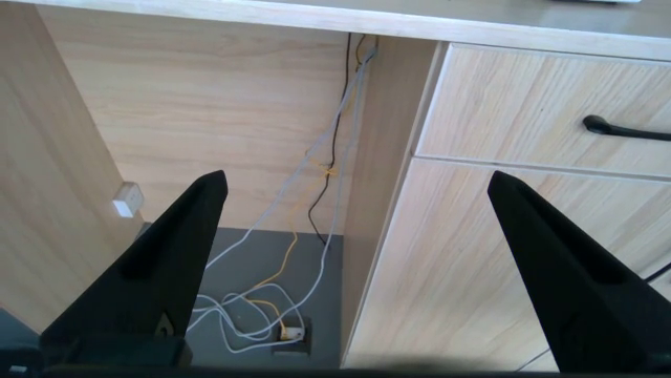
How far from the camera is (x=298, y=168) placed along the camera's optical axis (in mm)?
1065

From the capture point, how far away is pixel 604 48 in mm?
301

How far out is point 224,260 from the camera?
3.892ft

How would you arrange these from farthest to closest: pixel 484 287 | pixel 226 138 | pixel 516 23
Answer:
pixel 226 138
pixel 484 287
pixel 516 23

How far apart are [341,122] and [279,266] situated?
555 millimetres

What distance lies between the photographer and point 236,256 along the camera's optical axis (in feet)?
3.935

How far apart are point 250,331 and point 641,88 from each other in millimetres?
1052

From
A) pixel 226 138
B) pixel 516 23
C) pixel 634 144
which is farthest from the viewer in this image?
pixel 226 138

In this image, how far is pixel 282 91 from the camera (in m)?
0.877

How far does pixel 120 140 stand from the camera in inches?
40.26

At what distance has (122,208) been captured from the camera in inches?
45.04

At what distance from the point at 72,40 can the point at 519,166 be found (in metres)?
0.993

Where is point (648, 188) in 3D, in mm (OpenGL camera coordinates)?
(412, 13, -445)

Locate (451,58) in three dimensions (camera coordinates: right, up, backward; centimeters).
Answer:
(10.7, 12.8, -31.2)

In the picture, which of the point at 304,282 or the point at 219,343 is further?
the point at 304,282

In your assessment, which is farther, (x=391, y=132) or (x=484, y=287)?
(x=484, y=287)

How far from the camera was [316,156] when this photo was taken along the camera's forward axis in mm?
1024

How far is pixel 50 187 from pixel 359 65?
2.722 ft

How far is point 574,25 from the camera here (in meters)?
0.295

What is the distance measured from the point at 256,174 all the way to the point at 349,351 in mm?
592

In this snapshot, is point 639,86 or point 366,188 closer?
point 639,86

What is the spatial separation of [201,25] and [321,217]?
0.689 m

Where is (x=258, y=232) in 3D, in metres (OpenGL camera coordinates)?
(-0.279, -0.129, -1.262)
